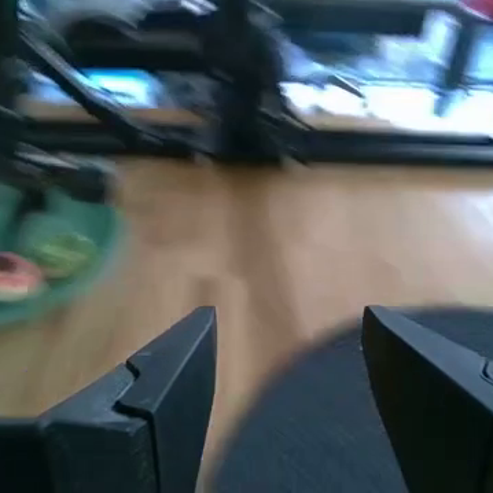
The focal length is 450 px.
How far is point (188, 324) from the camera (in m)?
0.093
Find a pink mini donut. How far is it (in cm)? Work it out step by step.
Position in the image: (4, 275)
Edge pixels: (6, 253), (6, 301)
Size in the image = 301 - 253 = 48 px
Actual size ≈ 3.5 cm
Distance = focal length · actual size / size in the image = 450 · 3.5 / 48 = 32.8 cm
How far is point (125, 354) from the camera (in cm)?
30.5
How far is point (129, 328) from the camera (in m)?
0.325
